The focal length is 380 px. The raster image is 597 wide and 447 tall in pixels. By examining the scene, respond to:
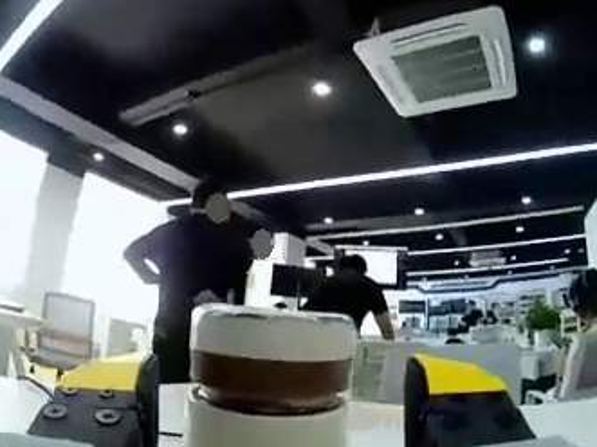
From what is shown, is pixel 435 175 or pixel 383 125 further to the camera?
pixel 435 175

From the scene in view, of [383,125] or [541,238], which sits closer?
[383,125]

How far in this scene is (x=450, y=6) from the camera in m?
2.13

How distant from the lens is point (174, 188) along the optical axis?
5.54 meters

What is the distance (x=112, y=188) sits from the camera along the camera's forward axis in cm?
507.5

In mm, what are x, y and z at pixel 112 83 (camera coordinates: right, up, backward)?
(-1782, 1325, -3172)

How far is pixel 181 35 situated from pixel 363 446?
2.91 metres

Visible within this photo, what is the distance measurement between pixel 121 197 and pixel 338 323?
225.15 inches

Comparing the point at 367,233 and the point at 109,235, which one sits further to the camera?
the point at 367,233

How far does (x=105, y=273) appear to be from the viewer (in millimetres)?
4764

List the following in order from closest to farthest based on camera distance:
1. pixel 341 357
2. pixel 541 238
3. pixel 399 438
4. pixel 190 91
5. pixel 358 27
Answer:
pixel 341 357 < pixel 399 438 < pixel 358 27 < pixel 190 91 < pixel 541 238

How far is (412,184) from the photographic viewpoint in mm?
4942

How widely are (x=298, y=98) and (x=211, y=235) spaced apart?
1.93 metres

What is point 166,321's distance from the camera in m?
1.75

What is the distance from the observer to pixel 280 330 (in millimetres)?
114

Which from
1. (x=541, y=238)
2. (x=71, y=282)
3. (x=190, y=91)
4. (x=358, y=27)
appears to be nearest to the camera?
(x=358, y=27)

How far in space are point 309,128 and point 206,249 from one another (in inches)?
91.36

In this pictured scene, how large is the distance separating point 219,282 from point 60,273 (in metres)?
3.51

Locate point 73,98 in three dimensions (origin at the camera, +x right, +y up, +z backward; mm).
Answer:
(-2394, 1300, -3379)

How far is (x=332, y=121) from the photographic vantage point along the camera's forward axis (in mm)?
3635

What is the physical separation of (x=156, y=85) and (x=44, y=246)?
2.58m

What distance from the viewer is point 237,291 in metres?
1.95

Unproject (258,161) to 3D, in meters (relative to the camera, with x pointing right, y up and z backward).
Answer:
(-0.478, 0.754, -4.559)
